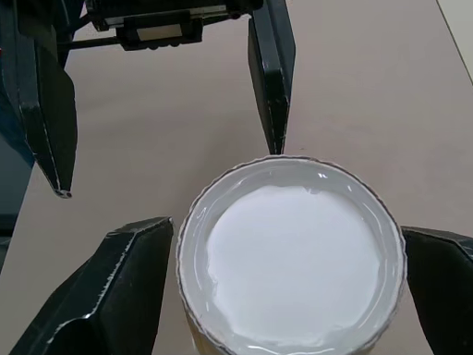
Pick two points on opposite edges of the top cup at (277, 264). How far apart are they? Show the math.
True span ≈ 5.4 cm
Edges: (184, 222), (392, 315)
Span in pixels = √((392 - 184)² + (315 - 222)²) = 228 px
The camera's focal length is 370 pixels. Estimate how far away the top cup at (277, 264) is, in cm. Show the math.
Distance from the camera = focal length × true span / span in pixels = 370 × 5.4 / 228 = 8.8 cm
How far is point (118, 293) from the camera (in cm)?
6.4
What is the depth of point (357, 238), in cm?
9.3
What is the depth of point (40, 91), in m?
0.111
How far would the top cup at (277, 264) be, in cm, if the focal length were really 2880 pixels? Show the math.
Distance from the camera = focal length × true span / span in pixels = 2880 × 5.4 / 228 = 68.2 cm
